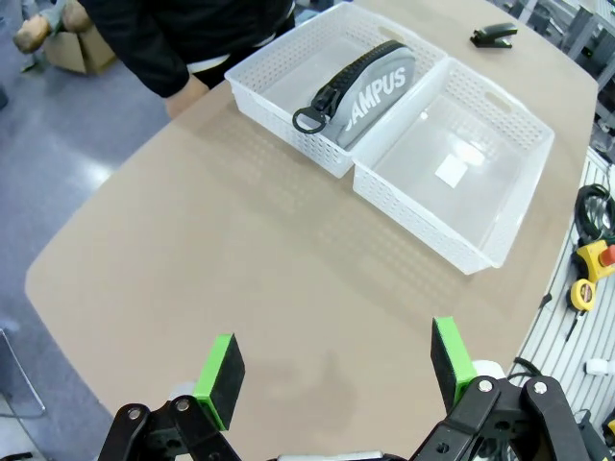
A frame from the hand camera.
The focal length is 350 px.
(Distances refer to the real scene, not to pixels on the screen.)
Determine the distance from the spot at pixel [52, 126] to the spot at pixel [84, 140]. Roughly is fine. 34 centimeters
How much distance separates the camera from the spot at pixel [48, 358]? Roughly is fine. 113 centimeters
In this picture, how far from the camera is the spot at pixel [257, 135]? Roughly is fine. 49 centimeters
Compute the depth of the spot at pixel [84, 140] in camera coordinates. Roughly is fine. 154 centimeters
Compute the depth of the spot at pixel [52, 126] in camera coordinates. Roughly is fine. 158 centimeters
